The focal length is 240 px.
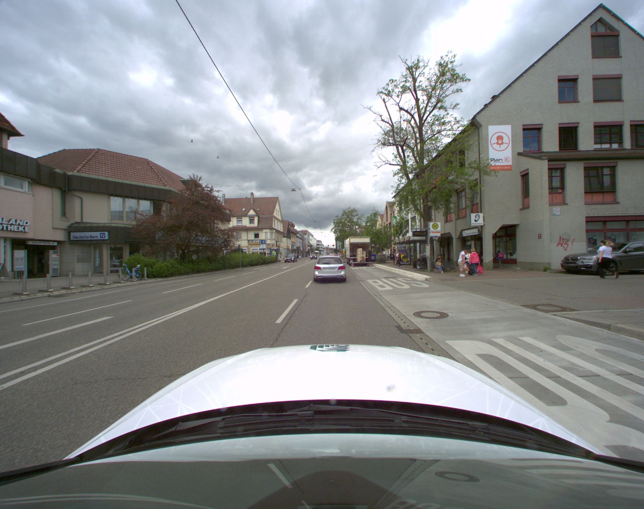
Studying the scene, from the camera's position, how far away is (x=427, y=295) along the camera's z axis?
836 cm

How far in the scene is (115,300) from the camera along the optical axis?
9.06m

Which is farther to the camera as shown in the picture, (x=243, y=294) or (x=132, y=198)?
(x=132, y=198)

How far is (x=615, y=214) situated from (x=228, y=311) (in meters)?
21.9

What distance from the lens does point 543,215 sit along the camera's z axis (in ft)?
47.3

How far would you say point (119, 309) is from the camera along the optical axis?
7.13m

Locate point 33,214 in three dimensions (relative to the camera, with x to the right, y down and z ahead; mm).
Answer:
(-20406, -2640, 16777)

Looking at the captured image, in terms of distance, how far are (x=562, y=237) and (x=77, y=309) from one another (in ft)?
76.2

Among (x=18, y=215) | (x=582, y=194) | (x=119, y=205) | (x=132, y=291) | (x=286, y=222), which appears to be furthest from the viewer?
(x=286, y=222)

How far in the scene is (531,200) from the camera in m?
15.3

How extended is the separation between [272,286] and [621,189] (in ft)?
69.5

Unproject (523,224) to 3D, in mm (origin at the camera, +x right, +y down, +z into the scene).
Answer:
(12993, -1857, 15910)

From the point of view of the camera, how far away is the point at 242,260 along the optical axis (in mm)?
29016

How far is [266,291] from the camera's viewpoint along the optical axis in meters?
10.0

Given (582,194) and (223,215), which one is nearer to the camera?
(582,194)

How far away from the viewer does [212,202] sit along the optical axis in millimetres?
20375

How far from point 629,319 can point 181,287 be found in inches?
582

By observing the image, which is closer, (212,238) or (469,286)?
(469,286)

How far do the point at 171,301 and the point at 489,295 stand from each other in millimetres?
10320

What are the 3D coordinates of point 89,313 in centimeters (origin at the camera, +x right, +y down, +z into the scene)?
(-659, 165, 670)

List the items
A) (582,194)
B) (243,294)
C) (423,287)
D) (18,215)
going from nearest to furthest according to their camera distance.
1. (243,294)
2. (423,287)
3. (582,194)
4. (18,215)

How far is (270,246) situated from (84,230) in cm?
3407

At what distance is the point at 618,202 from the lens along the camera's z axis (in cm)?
1442
